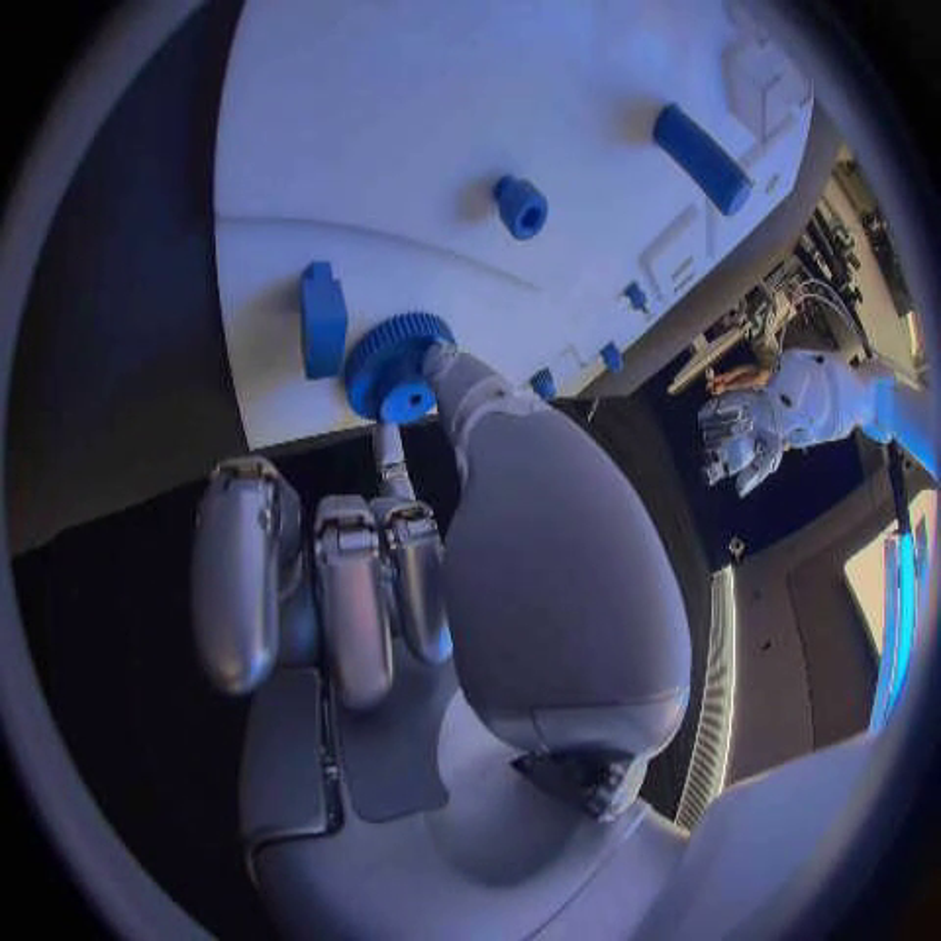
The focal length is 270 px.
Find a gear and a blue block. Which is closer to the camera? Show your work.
Gear: at (400, 365), depth: about 11.9 cm
Blue block: at (324, 320), depth: about 6.1 cm
Compare the depths: 6.1 < 11.9
Answer: blue block
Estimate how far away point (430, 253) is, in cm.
8.6
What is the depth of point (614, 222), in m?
0.096
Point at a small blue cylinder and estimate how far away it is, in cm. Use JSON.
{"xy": [518, 206], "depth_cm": 5.6}
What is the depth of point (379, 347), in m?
0.104
